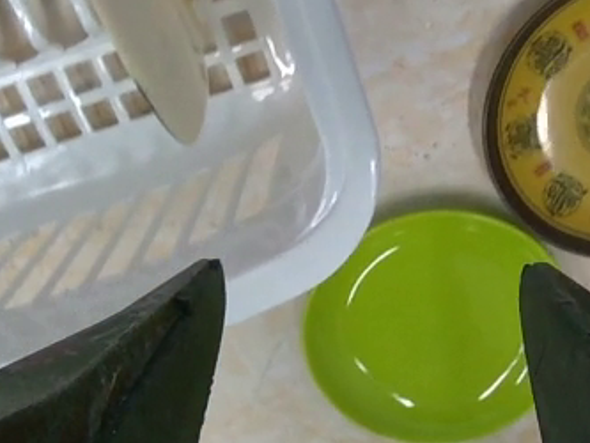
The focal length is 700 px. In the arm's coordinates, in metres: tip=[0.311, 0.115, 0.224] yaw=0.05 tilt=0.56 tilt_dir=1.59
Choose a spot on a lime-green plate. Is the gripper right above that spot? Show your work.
Lime-green plate: pixel (427, 321)
Spot straight below the gripper: (373, 174)
Error right in the picture ≈ 0.030 m
Error up in the picture ≈ -0.136 m
Picture right, in the arm's axes = (cos(yaw), sin(yaw)) = (cos(0.05), sin(0.05)) = (0.999, 0.050)
Picture up, in the arm's axes = (-sin(yaw), cos(yaw)) = (-0.050, 0.999)
Move = error right × picture right + error up × picture up = 0.030 × (0.999, 0.050) + (-0.136) × (-0.050, 0.999) = (0.037, -0.134) m
Target = tip + move = (0.311, 0.115) + (0.037, -0.134) = (0.348, -0.019) m
Distance to move = √(0.037² + (-0.134)²) = 0.139 m
Lined up (within 0.02 m)? 0.139 ≥ 0.02, so no
